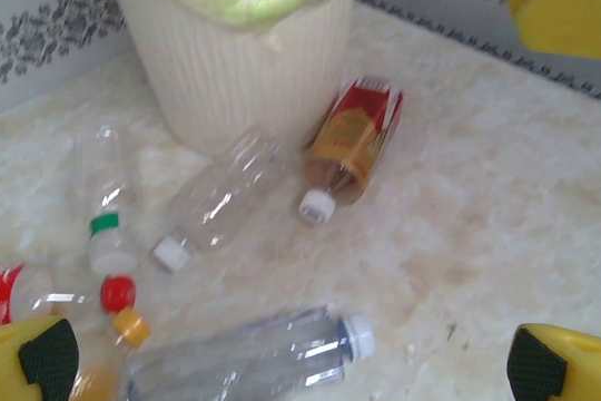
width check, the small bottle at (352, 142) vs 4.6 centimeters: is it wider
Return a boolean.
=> True
